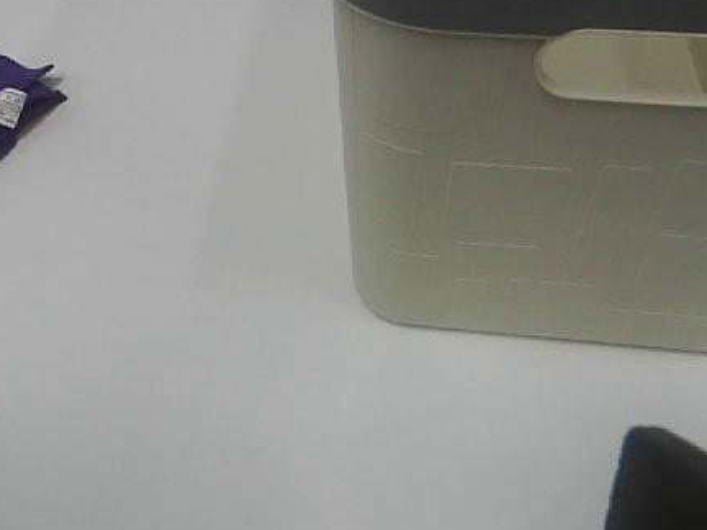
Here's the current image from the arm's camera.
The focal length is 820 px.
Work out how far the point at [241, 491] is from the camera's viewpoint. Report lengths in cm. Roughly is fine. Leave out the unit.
38
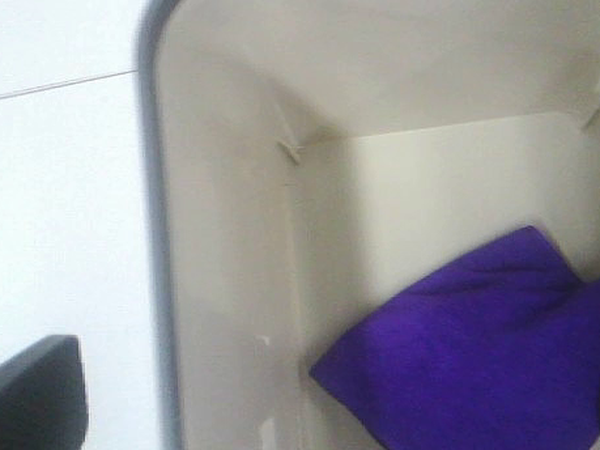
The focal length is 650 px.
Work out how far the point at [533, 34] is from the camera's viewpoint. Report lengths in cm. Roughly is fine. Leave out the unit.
33
